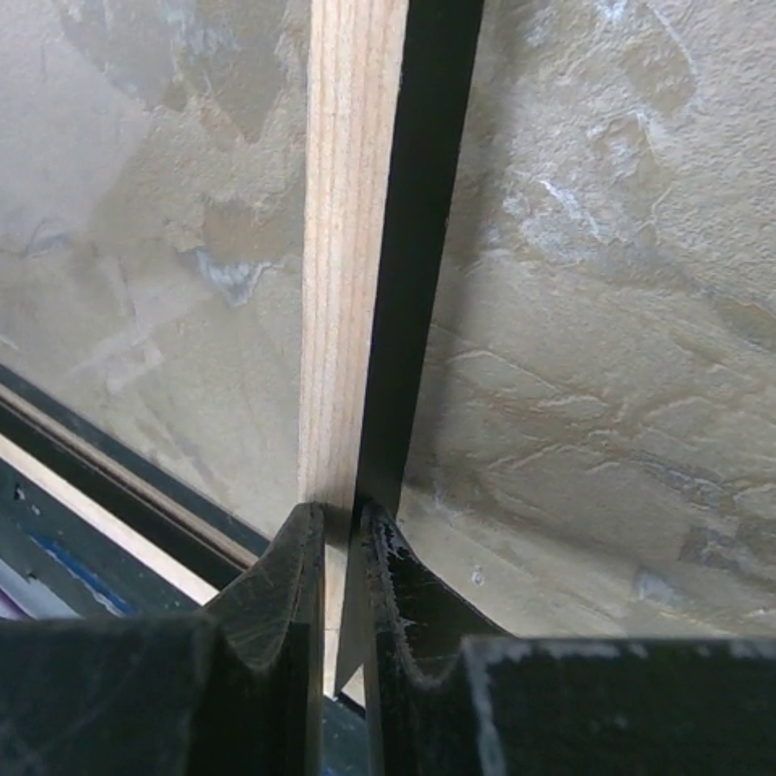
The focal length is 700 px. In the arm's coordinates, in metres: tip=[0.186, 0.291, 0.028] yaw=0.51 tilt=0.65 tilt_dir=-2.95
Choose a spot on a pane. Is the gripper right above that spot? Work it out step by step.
Pane: at (36, 152)
Spot straight below the gripper: (393, 474)
Gap right in the image: about -0.107 m
Gap up in the image: about 0.054 m
Image right, in the arm's axes = (cos(yaw), sin(yaw)) = (cos(0.51), sin(0.51)) = (0.873, 0.488)
Image up, in the arm's axes = (-sin(yaw), cos(yaw)) = (-0.488, 0.873)
Move = gap right * image right + gap up * image up = -0.107 * (0.873, 0.488) + 0.054 * (-0.488, 0.873) = (-0.120, -0.005) m
Target = tip + move = (0.186, 0.291) + (-0.120, -0.005) = (0.066, 0.286) m
Distance to move = sqrt((-0.120)^2 + (-0.005)^2) = 0.120 m
Lined up (within 0.02 m)? 0.120 >= 0.02, so no
